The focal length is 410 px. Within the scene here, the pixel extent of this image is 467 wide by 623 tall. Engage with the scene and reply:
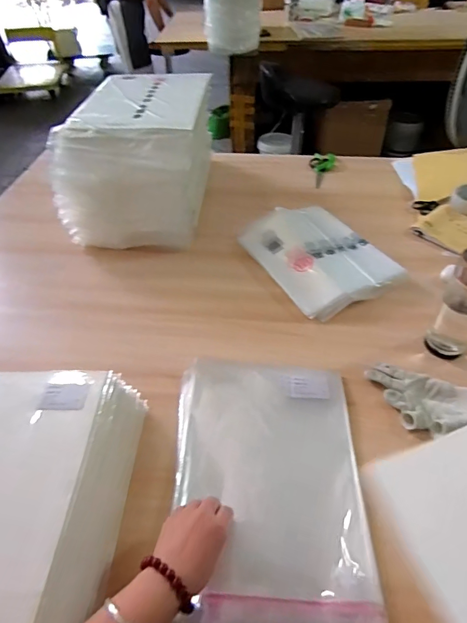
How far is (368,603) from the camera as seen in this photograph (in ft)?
1.495

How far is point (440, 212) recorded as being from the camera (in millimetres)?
989

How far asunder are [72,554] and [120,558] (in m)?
0.074

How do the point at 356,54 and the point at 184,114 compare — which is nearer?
the point at 184,114

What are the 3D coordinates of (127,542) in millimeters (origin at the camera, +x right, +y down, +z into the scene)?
(-129, 283, 507)

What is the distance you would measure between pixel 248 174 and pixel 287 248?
1.245ft

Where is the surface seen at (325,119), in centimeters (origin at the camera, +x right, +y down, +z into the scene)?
(58.8, -122.4, 264.5)

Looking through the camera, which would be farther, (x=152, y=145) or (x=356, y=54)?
(x=356, y=54)

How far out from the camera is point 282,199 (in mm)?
1124

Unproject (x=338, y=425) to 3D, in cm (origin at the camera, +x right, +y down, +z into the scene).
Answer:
(15.3, 16.6, 60.4)

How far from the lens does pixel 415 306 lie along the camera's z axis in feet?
2.529

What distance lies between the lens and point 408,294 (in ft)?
2.628

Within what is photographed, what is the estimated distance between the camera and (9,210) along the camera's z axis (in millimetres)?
1071

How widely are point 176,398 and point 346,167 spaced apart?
876 millimetres

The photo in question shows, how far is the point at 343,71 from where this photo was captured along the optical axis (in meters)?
2.254

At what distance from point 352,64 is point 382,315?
1.991 m

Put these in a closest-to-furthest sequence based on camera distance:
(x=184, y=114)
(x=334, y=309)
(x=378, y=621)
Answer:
(x=378, y=621)
(x=334, y=309)
(x=184, y=114)

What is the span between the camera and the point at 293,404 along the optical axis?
63.1 centimetres

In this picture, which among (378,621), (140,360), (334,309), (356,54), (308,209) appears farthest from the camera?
(356,54)

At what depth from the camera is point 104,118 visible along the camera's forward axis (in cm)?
86.8

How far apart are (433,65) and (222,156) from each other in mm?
1501

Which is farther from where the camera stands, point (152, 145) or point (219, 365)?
point (152, 145)

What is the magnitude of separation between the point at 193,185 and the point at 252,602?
784 mm
